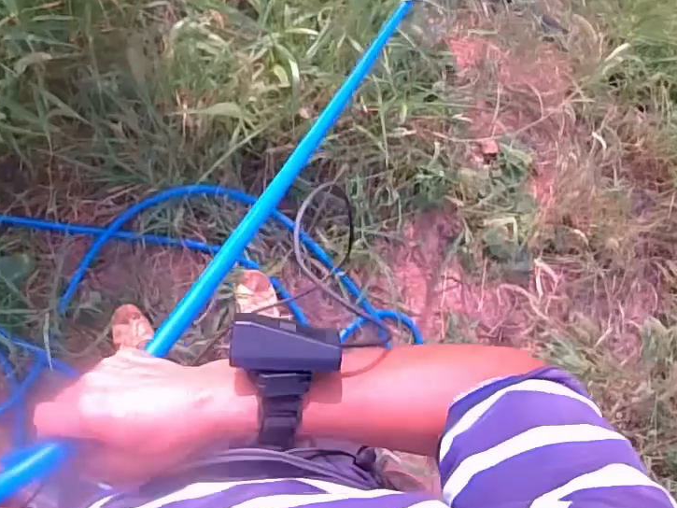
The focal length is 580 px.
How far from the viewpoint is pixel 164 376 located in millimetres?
375

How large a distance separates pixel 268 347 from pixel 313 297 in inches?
41.89

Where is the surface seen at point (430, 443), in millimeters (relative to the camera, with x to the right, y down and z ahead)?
(66, 130, 377)

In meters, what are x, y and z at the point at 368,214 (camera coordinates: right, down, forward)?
(0.075, -0.097, 1.441)

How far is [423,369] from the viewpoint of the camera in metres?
0.390

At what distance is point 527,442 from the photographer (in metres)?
0.309

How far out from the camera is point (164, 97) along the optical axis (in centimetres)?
119.2

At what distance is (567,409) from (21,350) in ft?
3.869

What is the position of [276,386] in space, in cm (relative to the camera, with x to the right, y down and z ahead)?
(-3.6, 8.5, 36.0)

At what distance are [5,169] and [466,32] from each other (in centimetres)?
144.8

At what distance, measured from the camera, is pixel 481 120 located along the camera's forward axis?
167.7cm

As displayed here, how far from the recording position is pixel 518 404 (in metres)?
0.355

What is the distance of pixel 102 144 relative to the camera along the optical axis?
3.673 ft

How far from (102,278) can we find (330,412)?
3.331 feet

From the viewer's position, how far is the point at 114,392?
358mm

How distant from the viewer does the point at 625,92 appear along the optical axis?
1.788 metres
